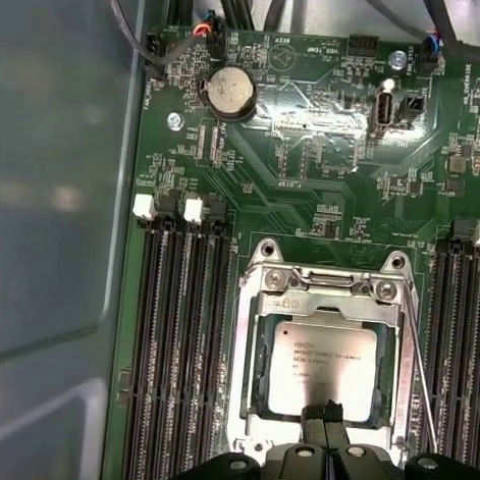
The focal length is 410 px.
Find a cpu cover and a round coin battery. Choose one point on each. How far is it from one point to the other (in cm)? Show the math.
Cpu cover: pixel (322, 298), depth ≈ 16.6 cm
Round coin battery: pixel (228, 93), depth ≈ 17.0 cm
Gap across the image ≈ 9.5 cm
Depth gap = 17.0 − 16.6 = 0.4 cm
Total distance = √(gap across the image² + depth gap²) = √(9.5² + 0.4²) = 9.5 cm
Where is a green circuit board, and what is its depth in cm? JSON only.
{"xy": [322, 173], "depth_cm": 17.4}
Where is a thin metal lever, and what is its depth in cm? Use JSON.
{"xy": [423, 387], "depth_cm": 16.8}
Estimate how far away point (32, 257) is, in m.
0.121
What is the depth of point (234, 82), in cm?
17.0
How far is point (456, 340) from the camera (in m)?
0.167
